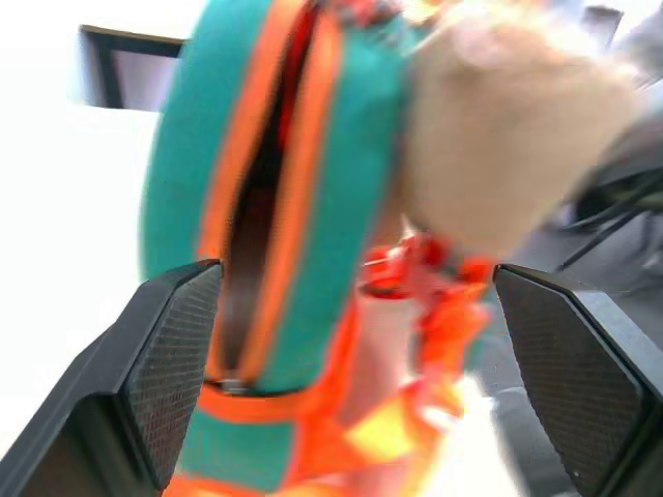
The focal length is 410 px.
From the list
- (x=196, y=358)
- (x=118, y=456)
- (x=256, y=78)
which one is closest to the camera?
(x=118, y=456)

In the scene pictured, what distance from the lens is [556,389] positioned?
0.256 ft

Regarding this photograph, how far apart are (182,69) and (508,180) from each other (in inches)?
4.10

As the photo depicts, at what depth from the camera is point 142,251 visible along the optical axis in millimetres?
139

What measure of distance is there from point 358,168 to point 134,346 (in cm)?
8.6

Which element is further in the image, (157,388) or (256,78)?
(256,78)

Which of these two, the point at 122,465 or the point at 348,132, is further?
the point at 348,132

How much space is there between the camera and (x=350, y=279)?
0.142m

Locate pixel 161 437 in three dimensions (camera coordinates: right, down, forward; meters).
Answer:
(-0.029, 0.032, 0.069)

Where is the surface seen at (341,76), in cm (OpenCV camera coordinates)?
(0.3, -5.2, 12.2)

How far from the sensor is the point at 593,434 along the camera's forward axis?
68 mm

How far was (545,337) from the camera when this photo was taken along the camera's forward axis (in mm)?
82

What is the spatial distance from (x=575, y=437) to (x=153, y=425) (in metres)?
0.073

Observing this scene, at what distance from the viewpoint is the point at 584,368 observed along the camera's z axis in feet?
0.228

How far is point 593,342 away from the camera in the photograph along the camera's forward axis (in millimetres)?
68

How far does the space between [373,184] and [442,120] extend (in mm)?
29

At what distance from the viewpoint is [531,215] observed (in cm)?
12.9

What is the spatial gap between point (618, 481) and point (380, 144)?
0.315 ft

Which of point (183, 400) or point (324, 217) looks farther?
point (324, 217)

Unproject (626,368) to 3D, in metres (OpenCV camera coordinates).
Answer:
(0.045, 0.018, 0.061)

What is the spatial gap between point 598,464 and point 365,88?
0.345 ft

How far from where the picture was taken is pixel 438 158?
12.0cm

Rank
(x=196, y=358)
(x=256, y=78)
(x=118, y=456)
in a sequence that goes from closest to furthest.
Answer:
(x=118, y=456), (x=196, y=358), (x=256, y=78)
